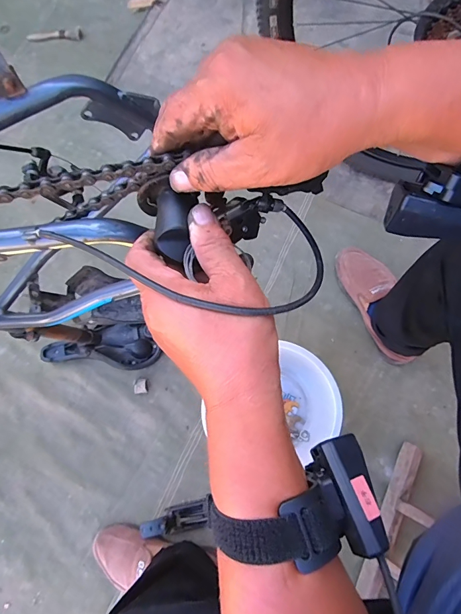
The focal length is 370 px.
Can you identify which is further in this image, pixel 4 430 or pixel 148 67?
pixel 148 67

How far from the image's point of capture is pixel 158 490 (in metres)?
0.737

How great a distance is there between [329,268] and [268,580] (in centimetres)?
67.2

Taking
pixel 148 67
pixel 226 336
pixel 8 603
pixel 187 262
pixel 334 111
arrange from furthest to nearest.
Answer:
pixel 148 67 > pixel 8 603 > pixel 187 262 > pixel 226 336 > pixel 334 111

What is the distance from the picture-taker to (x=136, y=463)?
751 mm

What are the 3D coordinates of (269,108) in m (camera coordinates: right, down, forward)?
(0.020, -0.099, 0.186)

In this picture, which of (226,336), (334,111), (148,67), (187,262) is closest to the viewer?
(334,111)

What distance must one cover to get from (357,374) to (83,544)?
63.5cm

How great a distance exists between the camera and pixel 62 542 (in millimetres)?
730

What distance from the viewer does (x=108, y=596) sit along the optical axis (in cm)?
70.6

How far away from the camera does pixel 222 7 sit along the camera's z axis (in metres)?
1.010

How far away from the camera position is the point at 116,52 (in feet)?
3.297

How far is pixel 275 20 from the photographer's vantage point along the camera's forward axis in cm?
62.9

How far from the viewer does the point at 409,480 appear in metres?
0.693

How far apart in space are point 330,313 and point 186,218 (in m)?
0.596

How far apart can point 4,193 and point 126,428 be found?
639 mm

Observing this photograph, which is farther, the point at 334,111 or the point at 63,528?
the point at 63,528

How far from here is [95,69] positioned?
1.006 meters

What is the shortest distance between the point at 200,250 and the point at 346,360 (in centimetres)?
60.4

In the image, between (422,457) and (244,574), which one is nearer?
(244,574)

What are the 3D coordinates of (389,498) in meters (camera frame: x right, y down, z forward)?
(0.295, 0.355, 0.692)

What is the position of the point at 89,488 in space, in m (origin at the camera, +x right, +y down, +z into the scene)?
(-0.284, 0.366, 0.752)

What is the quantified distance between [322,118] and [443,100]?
0.192 feet
